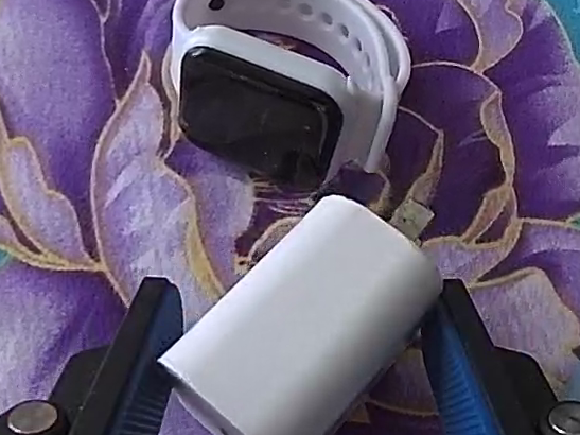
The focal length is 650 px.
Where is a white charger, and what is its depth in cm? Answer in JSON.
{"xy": [280, 359], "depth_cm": 9.2}
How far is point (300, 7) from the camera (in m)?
0.164
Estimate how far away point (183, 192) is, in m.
0.147
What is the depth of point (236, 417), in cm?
8.6
